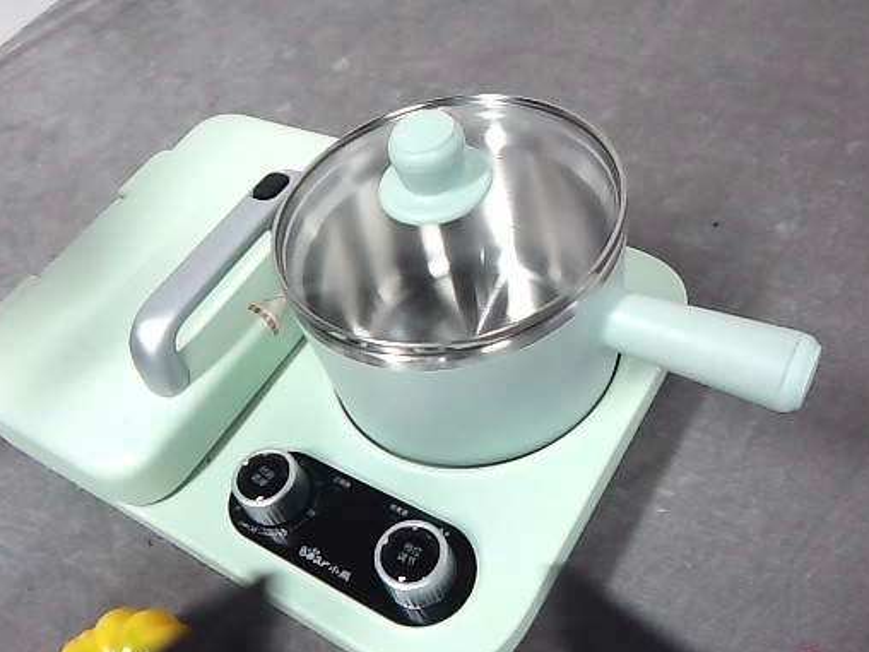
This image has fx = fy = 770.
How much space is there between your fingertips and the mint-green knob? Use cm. 22.5cm
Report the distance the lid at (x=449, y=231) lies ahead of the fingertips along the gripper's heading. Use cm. 22.8cm
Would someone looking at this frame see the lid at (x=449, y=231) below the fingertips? no
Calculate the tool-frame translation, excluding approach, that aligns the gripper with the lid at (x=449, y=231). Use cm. 1.6cm to the right, 2.4cm up
